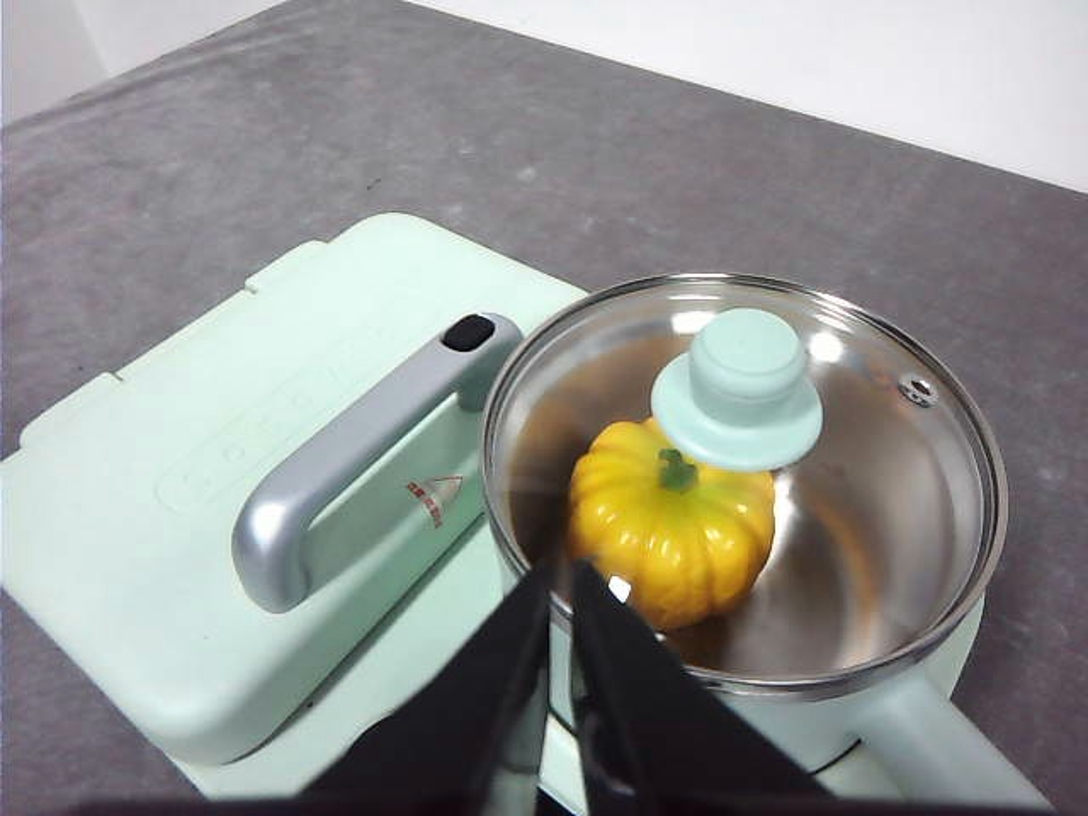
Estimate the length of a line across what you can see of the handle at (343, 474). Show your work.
Real size ≈ 13.6 cm
Edges: (242, 583), (493, 315)
Size in the image = √((493 − 242)² + (583 − 315)²) = 367 px
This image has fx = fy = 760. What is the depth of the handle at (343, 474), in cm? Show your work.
Distance from the camera = focal length × real size / size in the image = 760 × 13.6 / 367 = 28.2 cm
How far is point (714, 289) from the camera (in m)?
0.291
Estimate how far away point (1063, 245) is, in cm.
52.9
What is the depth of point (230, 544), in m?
0.284
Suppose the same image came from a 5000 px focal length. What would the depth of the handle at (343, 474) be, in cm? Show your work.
Distance from the camera = focal length × real size / size in the image = 5000 × 13.6 / 367 = 185.3 cm
